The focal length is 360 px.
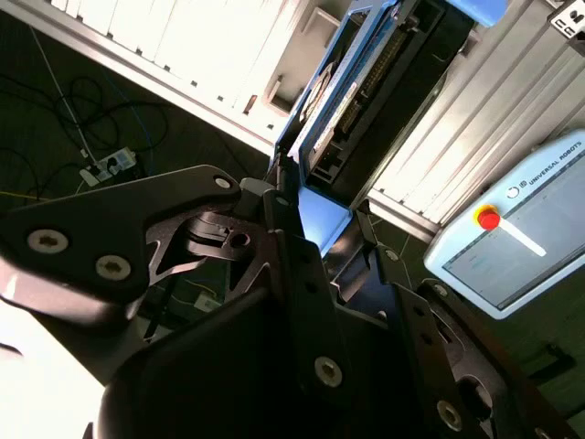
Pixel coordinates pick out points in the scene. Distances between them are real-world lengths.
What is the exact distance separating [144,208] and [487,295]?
0.670 m

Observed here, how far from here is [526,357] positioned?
6.261 feet

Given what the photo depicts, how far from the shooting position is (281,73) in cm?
47.7

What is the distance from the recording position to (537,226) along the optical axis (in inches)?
21.88

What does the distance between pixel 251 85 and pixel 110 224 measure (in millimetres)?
456

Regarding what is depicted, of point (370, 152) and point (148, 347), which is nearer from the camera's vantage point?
point (148, 347)

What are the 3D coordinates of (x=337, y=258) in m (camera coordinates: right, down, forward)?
(0.018, 0.016, 0.139)

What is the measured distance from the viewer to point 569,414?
2136mm

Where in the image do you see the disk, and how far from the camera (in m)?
(366, 82), 0.125 m

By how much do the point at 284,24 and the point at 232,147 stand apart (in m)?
0.957

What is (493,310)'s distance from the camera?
637mm

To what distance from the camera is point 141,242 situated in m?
0.075

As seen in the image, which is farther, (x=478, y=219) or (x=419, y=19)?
(x=478, y=219)

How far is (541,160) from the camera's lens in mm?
499

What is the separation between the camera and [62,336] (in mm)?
62

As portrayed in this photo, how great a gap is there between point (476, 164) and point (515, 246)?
153mm

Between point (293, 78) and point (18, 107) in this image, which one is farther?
point (18, 107)

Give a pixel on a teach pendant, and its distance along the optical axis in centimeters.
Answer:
(521, 238), 56.6 centimeters

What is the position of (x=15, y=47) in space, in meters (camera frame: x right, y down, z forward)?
(-0.944, -0.583, 1.226)
